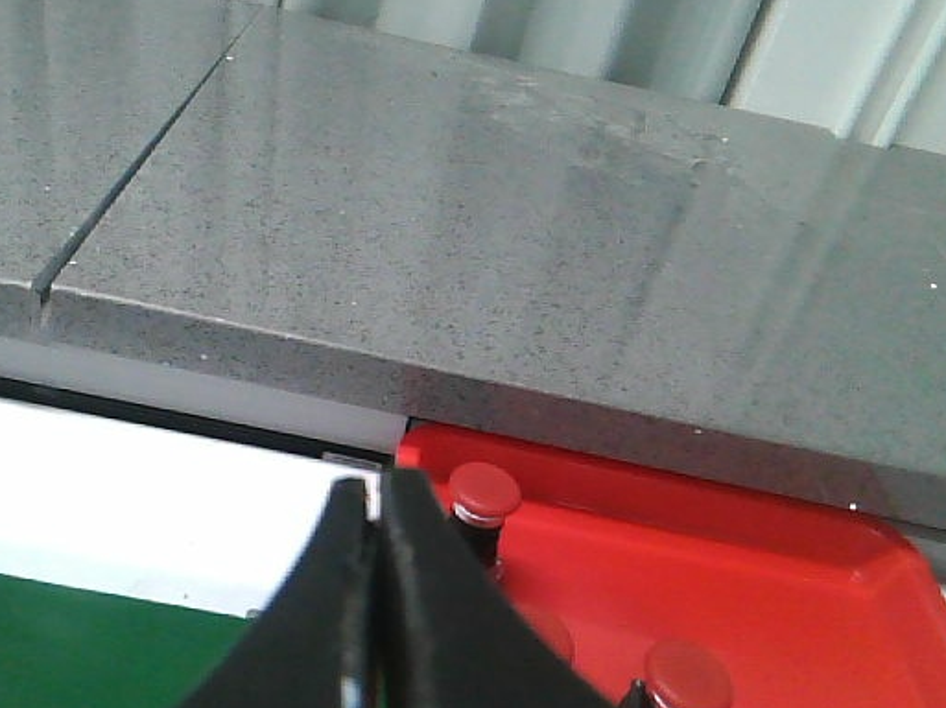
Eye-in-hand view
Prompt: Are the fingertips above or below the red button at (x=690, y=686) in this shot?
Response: Above

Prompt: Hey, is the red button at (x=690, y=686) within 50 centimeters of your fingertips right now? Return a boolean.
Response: True

